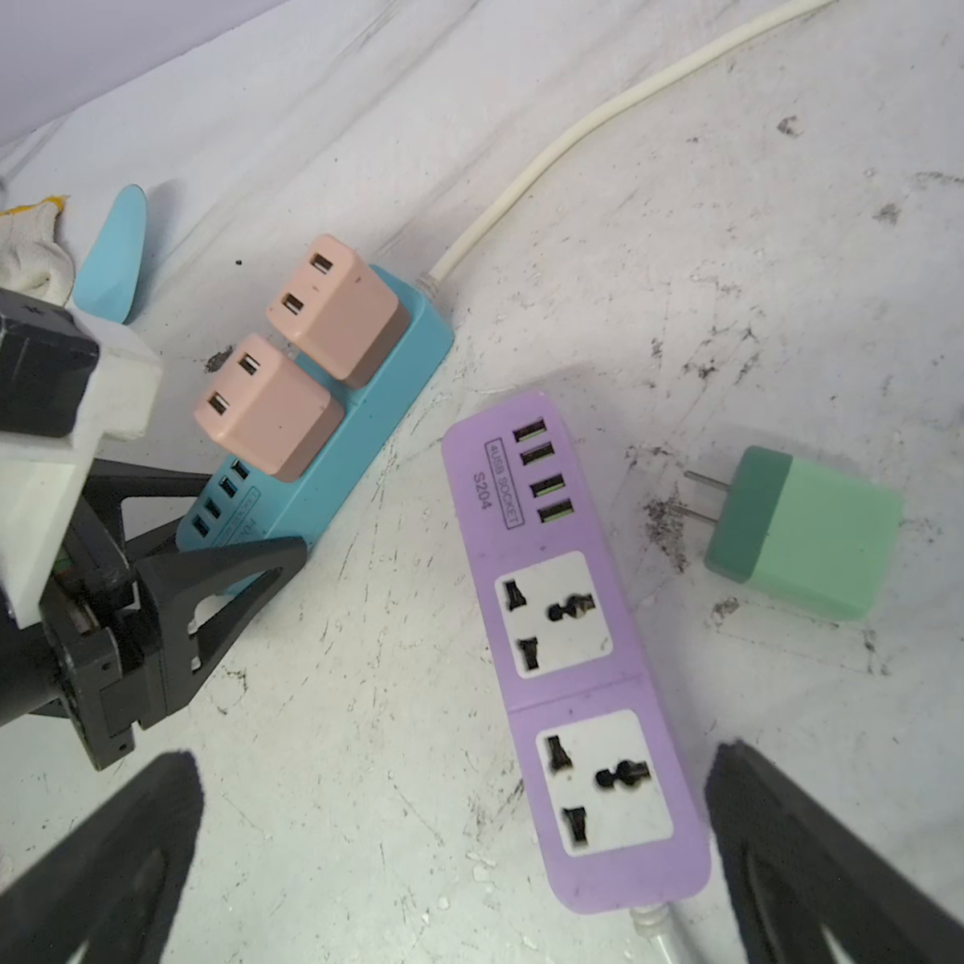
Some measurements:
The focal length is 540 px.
Q: Which is horizontally closer to the image's right edge, the purple power strip seen at [620, 831] or the blue power strip seen at [251, 507]?
A: The purple power strip
Q: Were both items moved onto the same ray from the camera without changing their distances, which would be the occluded one, the blue power strip seen at [251, 507] or the purple power strip seen at [620, 831]?
A: The blue power strip
Q: Would turning the camera to the left make the green charger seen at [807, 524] drift toward the edge of the frame?
A: Yes
Q: Coming at the blue power strip seen at [251, 507] from the side opposite the gripper: is that from the left or right in the image?
A: Left
Q: If the green charger were nudged slightly leftward in the image, would it get farther sideways from the purple power strip seen at [620, 831]?
A: No
Q: Suppose the blue power strip seen at [251, 507] and the green charger were shifted, keeping their distances from the camera, so it looked straight through both. Which would be in front, the green charger or the blue power strip seen at [251, 507]?
A: The green charger
